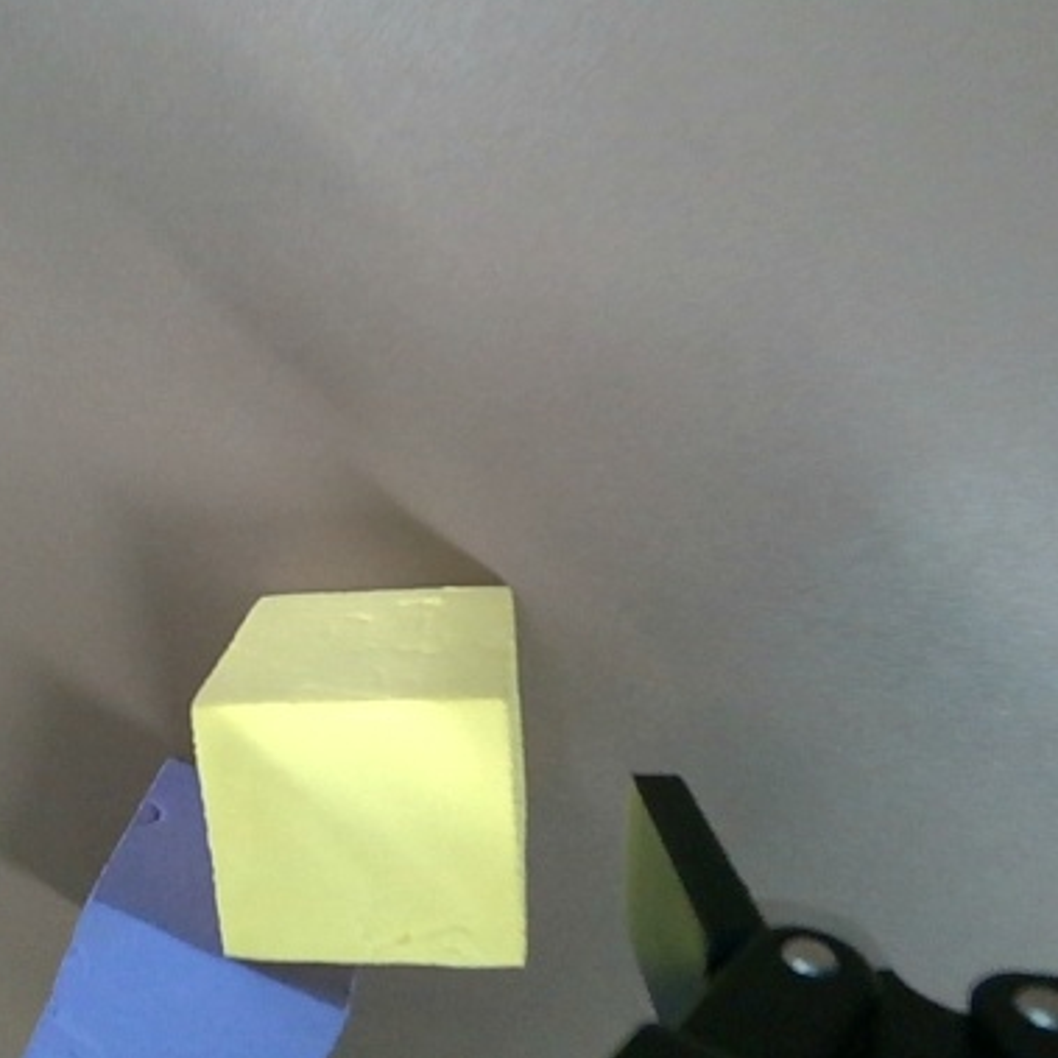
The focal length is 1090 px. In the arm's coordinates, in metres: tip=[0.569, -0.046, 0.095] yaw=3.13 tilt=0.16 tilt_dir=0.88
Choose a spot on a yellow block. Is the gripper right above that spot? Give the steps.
Yellow block: at (358, 729)
Spot straight below the gripper: (352, 673)
Error right in the picture ≈ 0.002 m
Error up in the picture ≈ -0.008 m
Picture right, in the arm's axes = (cos(yaw), sin(yaw)) = (cos(3.13), sin(3.13)) = (-1.000, 0.012)
Picture up, in the arm's axes = (-sin(yaw), cos(yaw)) = (-0.012, -1.000)
Move = error right × picture right + error up × picture up = 0.002 × (-1.000, 0.012) + (-0.008) × (-0.012, -1.000) = (-0.002, 0.008) m
Target = tip + move = (0.569, -0.046) + (-0.002, 0.008) = (0.567, -0.038) m
Distance to move = √((-0.002)² + 0.008²) = 0.008 m
Lined up (within 0.02 m)? 0.008 < 0.02, so yes
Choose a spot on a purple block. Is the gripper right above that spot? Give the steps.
Purple block: at (149, 1000)
Spot straight below the gripper: (352, 673)
Error right in the picture ≈ -0.044 m
Error up in the picture ≈ -0.074 m
Picture right, in the arm's axes = (cos(yaw), sin(yaw)) = (cos(3.13), sin(3.13)) = (-1.000, 0.012)
Picture up, in the arm's axes = (-sin(yaw), cos(yaw)) = (-0.012, -1.000)
Move = error right × picture right + error up × picture up = -0.044 × (-1.000, 0.012) + (-0.074) × (-0.012, -1.000) = (0.045, 0.073) m
Target = tip + move = (0.569, -0.046) + (0.045, 0.073) = (0.614, 0.027) m
Distance to move = √(0.045² + 0.073²) = 0.086 m
Lined up (within 0.02 m)? 0.086 ≥ 0.02, so no
